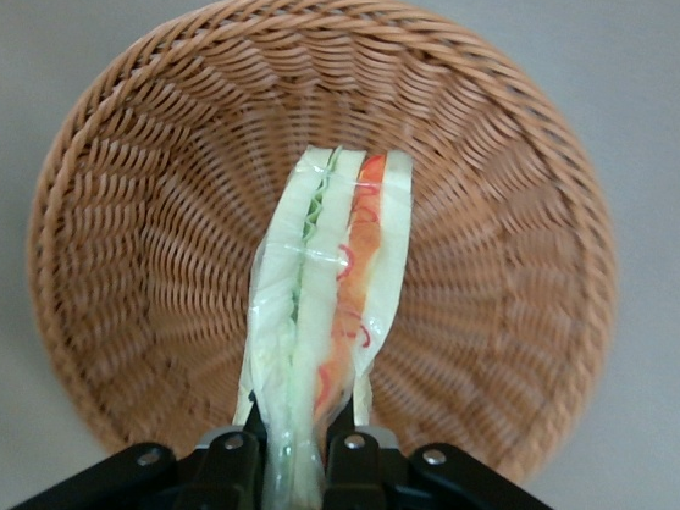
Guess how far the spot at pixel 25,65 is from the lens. 277 mm
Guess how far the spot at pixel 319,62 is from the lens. 228 mm
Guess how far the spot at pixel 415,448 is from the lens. 287 mm
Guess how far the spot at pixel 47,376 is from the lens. 329 mm
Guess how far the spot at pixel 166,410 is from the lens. 288 mm
